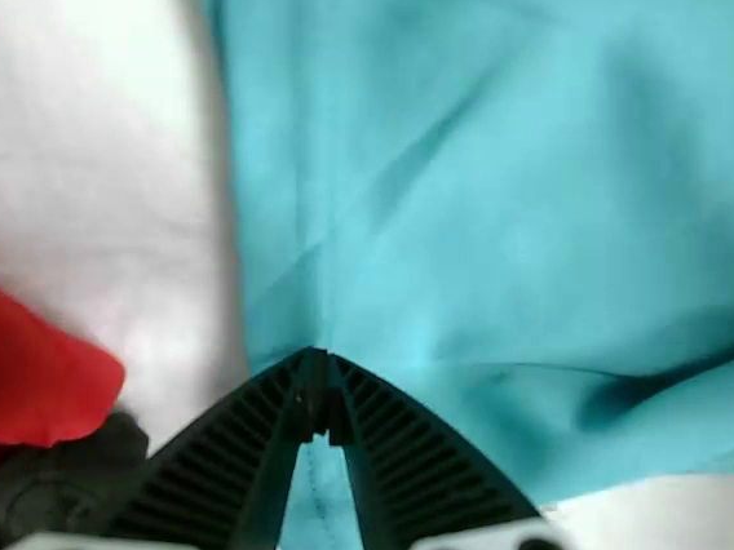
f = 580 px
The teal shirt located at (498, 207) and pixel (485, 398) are 2 inches apart.
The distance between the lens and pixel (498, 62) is 5 inches.
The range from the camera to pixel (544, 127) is 5 inches.
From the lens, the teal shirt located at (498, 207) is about 5 inches away.
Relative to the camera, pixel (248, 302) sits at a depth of 5 inches.
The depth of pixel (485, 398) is 6 inches.
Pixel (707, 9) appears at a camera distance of 5 inches.
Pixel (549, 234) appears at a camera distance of 5 inches.
